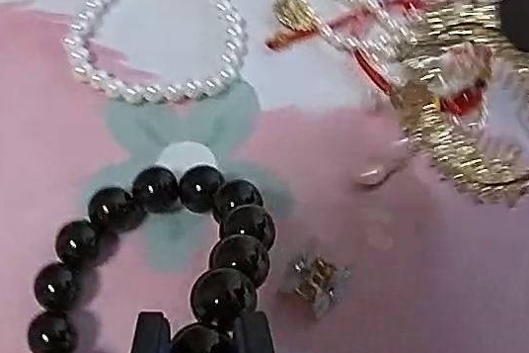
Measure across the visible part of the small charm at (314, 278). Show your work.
Actual size ≈ 2.0 cm
Edge pixels: (292, 260), (339, 298)
Size in the image = sqrt((339 - 292)^2 + (298 - 260)^2) = 60 px
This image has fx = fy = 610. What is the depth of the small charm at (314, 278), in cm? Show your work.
Depth = focal length * actual size / size in the image = 610 * 2.0 / 60 = 20.3 cm
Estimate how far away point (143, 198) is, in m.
0.20
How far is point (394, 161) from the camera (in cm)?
22.0
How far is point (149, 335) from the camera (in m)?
0.11
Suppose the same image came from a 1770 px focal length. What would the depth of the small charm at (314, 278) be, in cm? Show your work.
Depth = focal length * actual size / size in the image = 1770 * 2.0 / 60 = 59.0 cm
